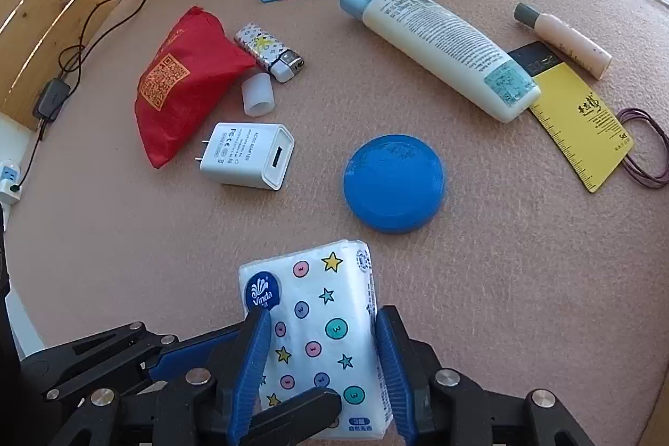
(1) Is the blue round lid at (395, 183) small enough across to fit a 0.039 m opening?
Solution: No
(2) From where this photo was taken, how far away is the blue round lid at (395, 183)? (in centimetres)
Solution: 15.0 cm
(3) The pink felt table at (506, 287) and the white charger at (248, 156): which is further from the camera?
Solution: The white charger
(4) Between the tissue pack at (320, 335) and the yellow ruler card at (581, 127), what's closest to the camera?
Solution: The tissue pack
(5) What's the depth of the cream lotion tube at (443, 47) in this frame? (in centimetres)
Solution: 14.8 cm
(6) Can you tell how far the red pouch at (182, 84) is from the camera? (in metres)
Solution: 0.186 m
